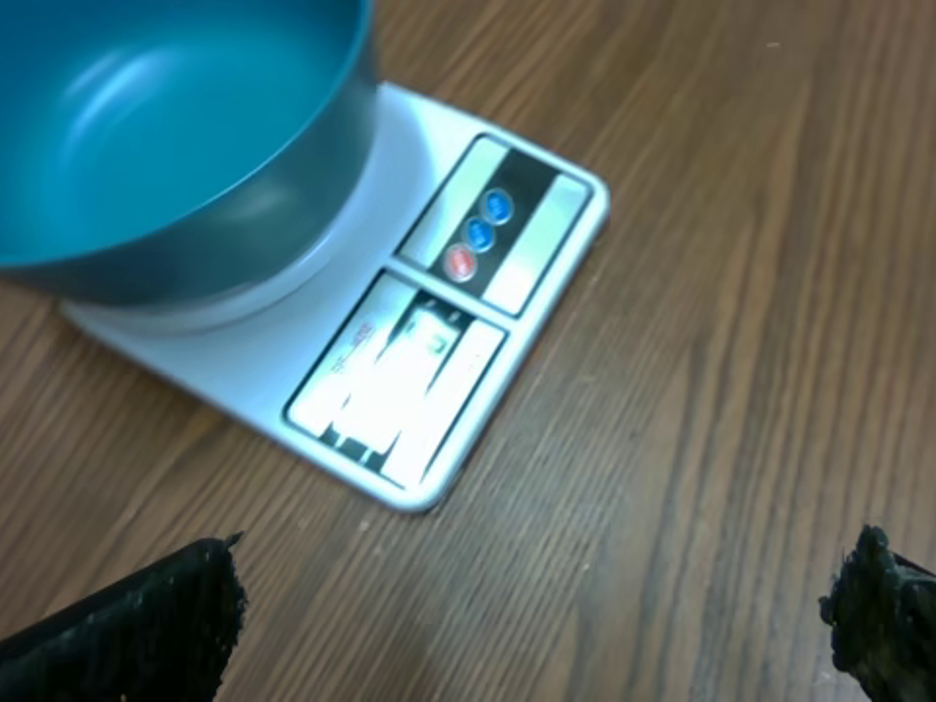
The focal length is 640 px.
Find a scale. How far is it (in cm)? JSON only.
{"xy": [359, 353], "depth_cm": 23.0}
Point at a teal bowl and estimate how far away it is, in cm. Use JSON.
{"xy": [151, 125], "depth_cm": 25.4}
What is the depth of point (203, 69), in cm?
26.0
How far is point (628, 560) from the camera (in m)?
0.220
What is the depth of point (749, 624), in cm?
21.1
